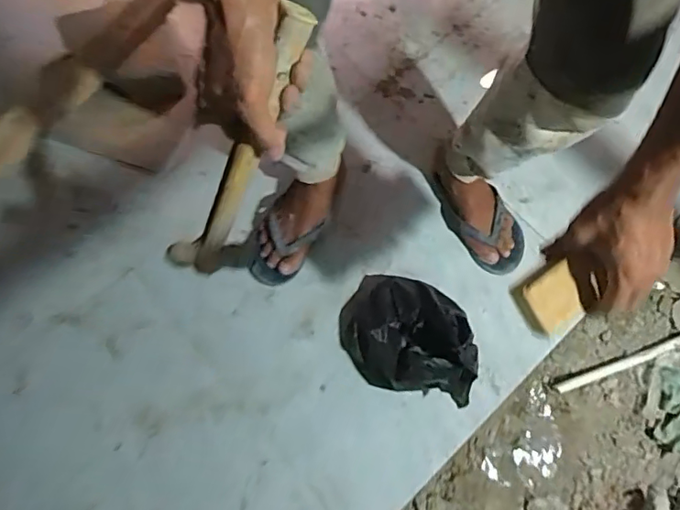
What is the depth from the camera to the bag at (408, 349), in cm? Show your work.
Edge pixels: (339, 342), (475, 343)
Physical span across the view ≈ 21.9 cm
Span in pixels = √((475 - 339)² + (343 - 342)²) = 136 px
Focal length ≈ 530 px
Distance = focal length × physical span / span in pixels = 530 × 21.9 / 136 = 85.3 cm
